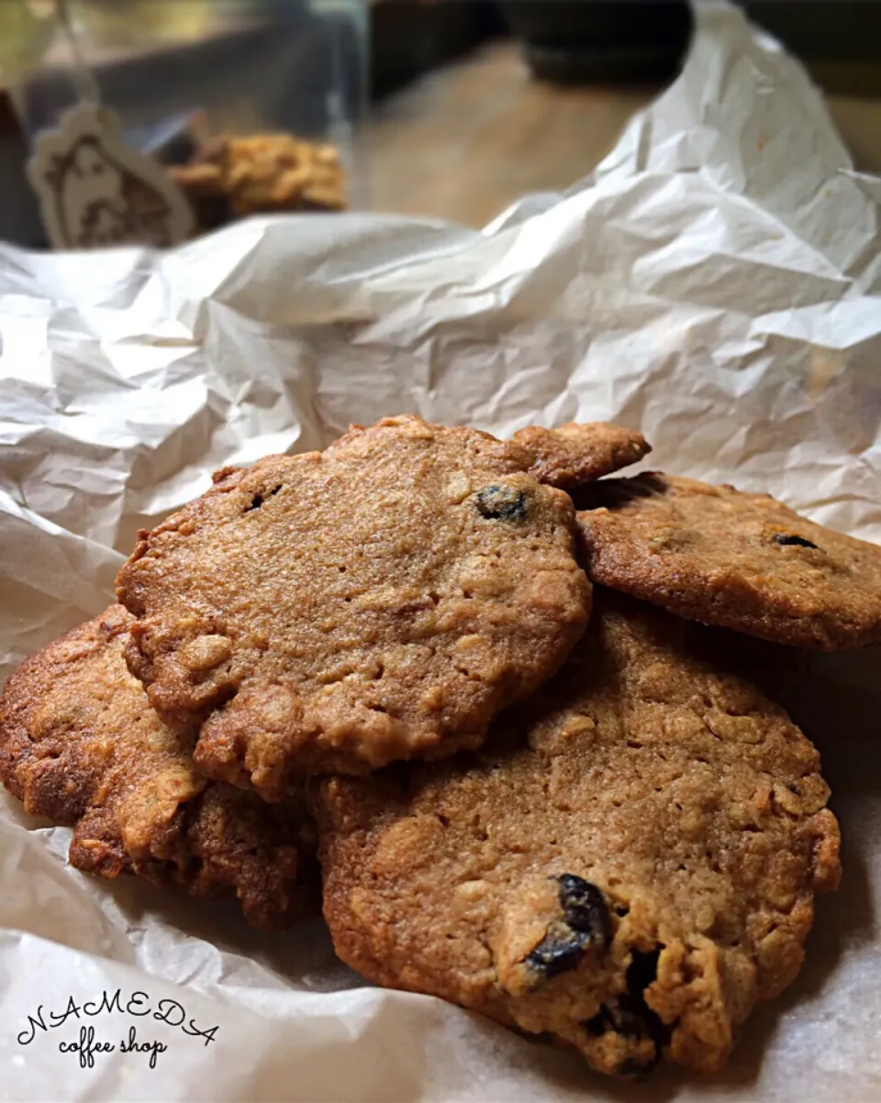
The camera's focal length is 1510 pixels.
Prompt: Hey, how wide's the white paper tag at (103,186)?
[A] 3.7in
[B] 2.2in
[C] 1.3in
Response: [C]

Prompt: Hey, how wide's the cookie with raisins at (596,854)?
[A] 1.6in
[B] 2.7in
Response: [B]

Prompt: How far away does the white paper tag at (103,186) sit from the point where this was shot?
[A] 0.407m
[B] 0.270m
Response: [A]

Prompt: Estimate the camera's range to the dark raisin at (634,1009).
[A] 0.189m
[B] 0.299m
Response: [A]

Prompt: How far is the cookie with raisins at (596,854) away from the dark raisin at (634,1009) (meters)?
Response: 0.020m

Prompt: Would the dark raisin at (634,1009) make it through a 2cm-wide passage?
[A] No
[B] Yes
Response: [B]

